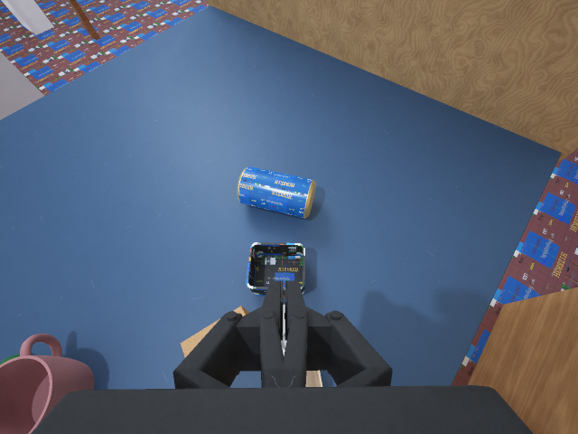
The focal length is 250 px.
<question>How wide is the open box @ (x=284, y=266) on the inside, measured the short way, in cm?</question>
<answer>6</answer>
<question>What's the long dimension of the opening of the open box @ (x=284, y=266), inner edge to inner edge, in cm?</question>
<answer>7</answer>
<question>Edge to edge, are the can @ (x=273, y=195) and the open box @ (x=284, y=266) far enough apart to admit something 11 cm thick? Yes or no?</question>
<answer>No.</answer>
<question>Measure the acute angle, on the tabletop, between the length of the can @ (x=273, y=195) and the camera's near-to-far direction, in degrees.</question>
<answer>69</answer>
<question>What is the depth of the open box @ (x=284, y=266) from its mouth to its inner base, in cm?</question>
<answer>5</answer>
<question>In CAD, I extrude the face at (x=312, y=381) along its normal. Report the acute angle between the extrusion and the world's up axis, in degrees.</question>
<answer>0</answer>
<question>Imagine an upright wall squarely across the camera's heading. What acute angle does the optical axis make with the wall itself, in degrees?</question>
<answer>28</answer>
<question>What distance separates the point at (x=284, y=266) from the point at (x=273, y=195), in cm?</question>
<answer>11</answer>
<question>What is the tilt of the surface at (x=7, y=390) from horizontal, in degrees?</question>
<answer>85</answer>
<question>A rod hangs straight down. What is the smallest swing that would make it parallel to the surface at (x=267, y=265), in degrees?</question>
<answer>90</answer>
